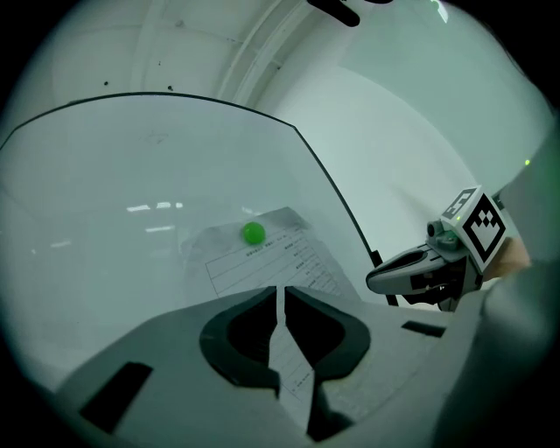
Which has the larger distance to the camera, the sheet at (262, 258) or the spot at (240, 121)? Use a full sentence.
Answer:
Between the spot at (240, 121) and the sheet at (262, 258), the one that lies farther from the camera is the spot at (240, 121).
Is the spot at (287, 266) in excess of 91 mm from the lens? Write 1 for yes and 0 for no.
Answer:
1
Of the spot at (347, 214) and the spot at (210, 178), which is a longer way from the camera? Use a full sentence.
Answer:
Between the spot at (347, 214) and the spot at (210, 178), the one lying at greater depth is the spot at (347, 214).
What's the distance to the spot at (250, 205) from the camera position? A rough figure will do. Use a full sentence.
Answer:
From the lens, the spot at (250, 205) is about 199 mm away.
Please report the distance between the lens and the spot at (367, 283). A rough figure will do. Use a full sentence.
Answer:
From where the picture was taken, the spot at (367, 283) is about 154 mm away.
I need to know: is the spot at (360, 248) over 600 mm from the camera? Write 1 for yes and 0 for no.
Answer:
0
